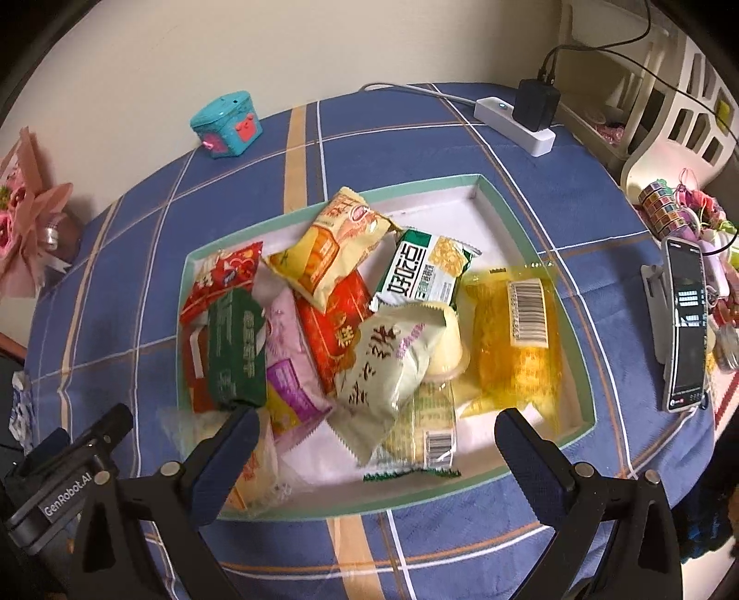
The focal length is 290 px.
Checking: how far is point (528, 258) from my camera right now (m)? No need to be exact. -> 0.20m.
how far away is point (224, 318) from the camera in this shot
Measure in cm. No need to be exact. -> 16cm.
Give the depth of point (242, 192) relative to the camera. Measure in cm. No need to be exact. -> 29cm.
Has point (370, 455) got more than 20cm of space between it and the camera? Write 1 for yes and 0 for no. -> 0
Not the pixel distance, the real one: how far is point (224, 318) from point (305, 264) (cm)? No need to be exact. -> 6cm.
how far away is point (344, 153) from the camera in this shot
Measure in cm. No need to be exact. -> 29cm.
